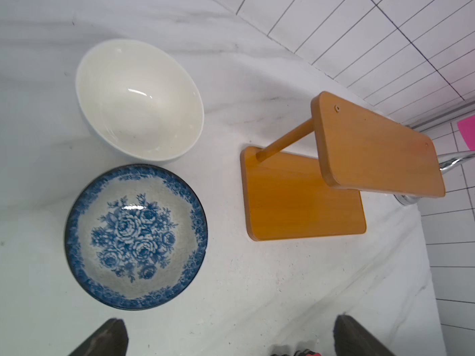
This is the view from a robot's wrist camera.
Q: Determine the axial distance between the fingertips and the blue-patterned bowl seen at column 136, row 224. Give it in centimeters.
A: About 14.0 centimeters, forward only.
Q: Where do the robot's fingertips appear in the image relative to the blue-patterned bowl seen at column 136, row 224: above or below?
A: In the image, the robot's fingertips are below the blue-patterned bowl seen at column 136, row 224.
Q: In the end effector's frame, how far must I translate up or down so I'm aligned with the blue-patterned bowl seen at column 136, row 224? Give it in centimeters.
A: Move 4.4 centimeters down.
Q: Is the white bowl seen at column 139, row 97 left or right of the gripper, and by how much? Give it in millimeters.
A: Probably 98 millimeters to the left.
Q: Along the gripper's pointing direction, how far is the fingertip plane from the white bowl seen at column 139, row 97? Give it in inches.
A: Approximately 9.1 inches.
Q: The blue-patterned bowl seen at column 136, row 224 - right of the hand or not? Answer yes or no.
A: no
